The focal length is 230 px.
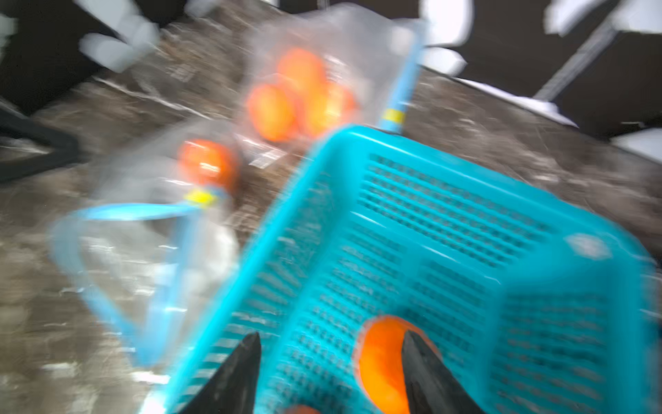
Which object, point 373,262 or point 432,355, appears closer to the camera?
point 432,355

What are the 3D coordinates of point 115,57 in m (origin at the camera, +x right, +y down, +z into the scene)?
(-0.452, -0.308, 0.492)

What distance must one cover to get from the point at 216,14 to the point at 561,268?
2.366 ft

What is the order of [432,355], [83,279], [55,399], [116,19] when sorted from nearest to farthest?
[432,355], [55,399], [83,279], [116,19]

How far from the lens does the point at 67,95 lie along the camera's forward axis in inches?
18.14

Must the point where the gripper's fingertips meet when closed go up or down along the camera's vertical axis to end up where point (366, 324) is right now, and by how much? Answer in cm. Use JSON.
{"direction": "down", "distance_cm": 6.3}

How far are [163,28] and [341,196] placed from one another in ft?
1.984

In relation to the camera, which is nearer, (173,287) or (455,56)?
(173,287)

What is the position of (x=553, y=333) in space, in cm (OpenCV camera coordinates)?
(18.5, 9.2, 18.9)

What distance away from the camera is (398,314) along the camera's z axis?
10.01 inches

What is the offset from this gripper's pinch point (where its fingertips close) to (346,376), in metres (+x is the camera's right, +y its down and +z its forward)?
(0.018, 0.103, 0.139)

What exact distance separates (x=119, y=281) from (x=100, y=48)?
1.562ft

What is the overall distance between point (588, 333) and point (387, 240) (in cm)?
17.4

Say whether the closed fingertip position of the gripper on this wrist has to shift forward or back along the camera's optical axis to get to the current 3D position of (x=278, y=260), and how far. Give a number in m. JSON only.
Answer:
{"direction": "forward", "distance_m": 0.114}

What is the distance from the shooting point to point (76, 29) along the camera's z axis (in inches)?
17.00

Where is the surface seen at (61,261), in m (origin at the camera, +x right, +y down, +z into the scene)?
(-0.346, 0.059, 0.300)

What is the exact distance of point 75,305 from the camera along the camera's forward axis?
27.7 centimetres

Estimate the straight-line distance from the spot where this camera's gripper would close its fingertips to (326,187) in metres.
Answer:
0.165

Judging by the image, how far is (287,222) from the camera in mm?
200

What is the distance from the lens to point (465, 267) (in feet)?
0.879

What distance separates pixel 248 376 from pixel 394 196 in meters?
0.220

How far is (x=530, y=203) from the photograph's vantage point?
0.613 feet

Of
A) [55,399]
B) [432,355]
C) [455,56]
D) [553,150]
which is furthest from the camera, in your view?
[455,56]

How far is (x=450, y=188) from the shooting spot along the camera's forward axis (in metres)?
0.217

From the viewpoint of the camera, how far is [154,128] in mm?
389
